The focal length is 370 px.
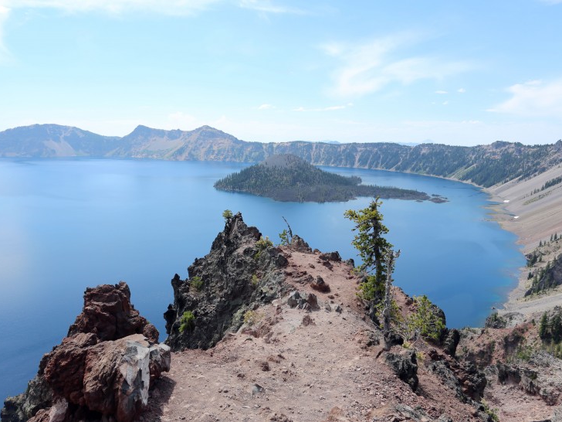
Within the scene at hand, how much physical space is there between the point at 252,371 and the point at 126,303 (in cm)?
1412

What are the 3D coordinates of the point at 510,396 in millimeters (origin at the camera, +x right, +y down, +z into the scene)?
(22699, 18381, 37665)

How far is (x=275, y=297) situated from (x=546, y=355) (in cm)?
3281

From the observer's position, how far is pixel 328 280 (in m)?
44.5

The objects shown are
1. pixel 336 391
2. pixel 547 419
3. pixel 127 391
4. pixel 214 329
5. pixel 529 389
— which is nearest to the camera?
pixel 127 391

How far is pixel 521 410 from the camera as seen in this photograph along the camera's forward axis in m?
34.0

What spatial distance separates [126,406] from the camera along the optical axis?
17521mm

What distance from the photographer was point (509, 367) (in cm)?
4069

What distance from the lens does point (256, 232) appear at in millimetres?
56752

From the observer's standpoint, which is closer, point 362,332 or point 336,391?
point 336,391

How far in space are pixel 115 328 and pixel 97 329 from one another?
1.39m

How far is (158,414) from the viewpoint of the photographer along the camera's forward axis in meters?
18.6

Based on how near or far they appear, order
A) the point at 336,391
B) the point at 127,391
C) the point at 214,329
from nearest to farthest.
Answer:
1. the point at 127,391
2. the point at 336,391
3. the point at 214,329

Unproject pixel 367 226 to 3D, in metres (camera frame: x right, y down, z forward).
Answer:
(9.05, 1.75, 39.37)

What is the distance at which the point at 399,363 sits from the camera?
2386cm

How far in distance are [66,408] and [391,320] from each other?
29.5 meters

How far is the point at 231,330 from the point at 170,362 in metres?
16.9

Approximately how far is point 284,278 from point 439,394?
826 inches

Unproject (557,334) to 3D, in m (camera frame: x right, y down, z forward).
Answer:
(52.96, 23.76, 73.21)

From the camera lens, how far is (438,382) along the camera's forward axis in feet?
84.4

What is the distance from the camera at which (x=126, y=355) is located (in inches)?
739

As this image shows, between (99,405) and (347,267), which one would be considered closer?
(99,405)
